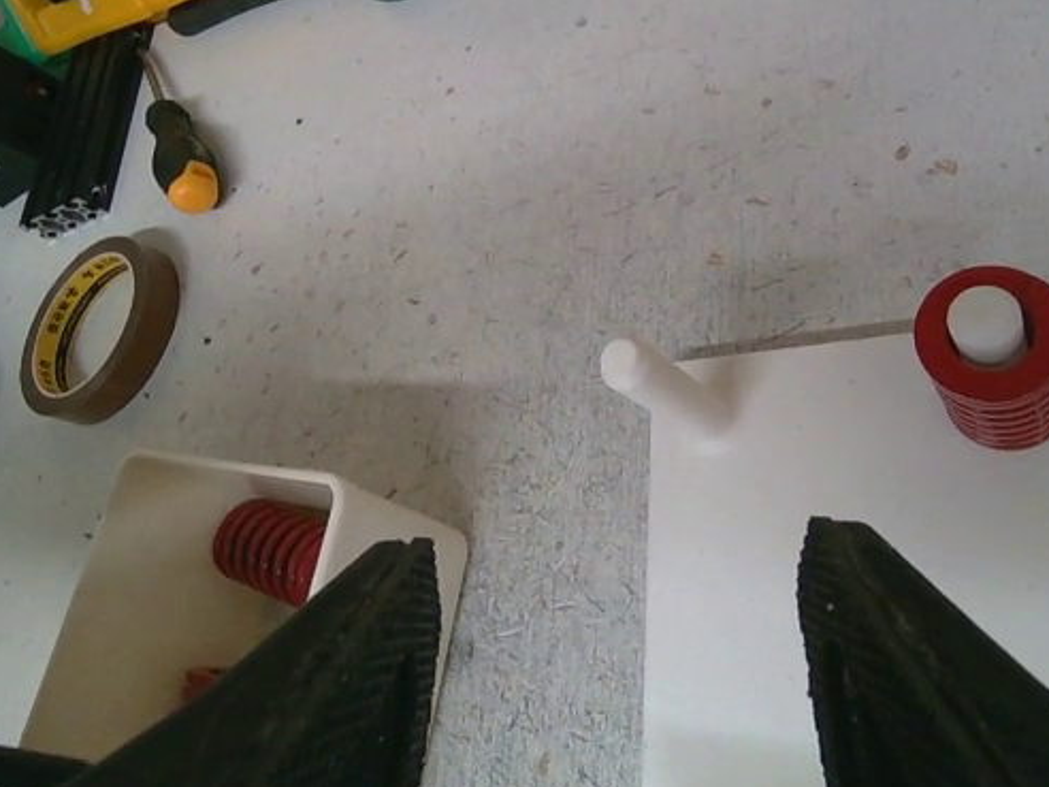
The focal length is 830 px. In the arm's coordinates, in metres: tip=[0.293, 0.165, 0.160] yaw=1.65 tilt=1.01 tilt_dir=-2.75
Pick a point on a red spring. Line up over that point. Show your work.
Red spring: at (267, 542)
Going straight down, the gripper lands at: (870, 646)
Error right in the picture ≈ -0.193 m
Error up in the picture ≈ 0.035 m
Picture right, in the arm's axes = (cos(yaw), sin(yaw)) = (cos(1.65), sin(1.65)) = (-0.079, 0.997)
Picture up, in the arm's axes = (-sin(yaw), cos(yaw)) = (-0.997, -0.079)
Move = error right · picture right + error up · picture up = -0.193 · (-0.079, 0.997) + 0.035 · (-0.997, -0.079) = (-0.020, -0.195) m
Target = tip + move = (0.293, 0.165) + (-0.020, -0.195) = (0.273, -0.030) m
Distance to move = √((-0.020)² + (-0.195)²) = 0.196 m
Already lined up (within 0.02 m)? 0.196 ≥ 0.02, so no
